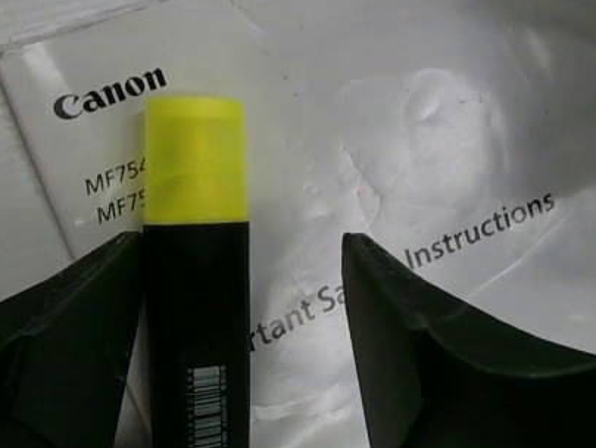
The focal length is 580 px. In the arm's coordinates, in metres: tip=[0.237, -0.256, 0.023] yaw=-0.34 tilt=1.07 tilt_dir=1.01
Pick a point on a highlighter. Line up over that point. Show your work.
Highlighter: at (194, 308)
Going straight down, the gripper lands at: (237, 244)
Gap right in the picture ≈ -0.010 m
Gap up in the picture ≈ -0.015 m
Picture right, in the arm's axes = (cos(yaw), sin(yaw)) = (cos(-0.34), sin(-0.34)) = (0.943, -0.333)
Picture up, in the arm's axes = (-sin(yaw), cos(yaw)) = (0.333, 0.943)
Move = gap right · picture right + gap up · picture up = -0.010 · (0.943, -0.333) + (-0.015) · (0.333, 0.943) = (-0.014, -0.011) m
New position = tip + move = (0.237, -0.256) + (-0.014, -0.011) = (0.223, -0.267) m
Length of the move = √((-0.014)² + (-0.011)²) = 0.018 m
Lined up to begin with (within 0.02 m)? 0.018 < 0.02, so yes
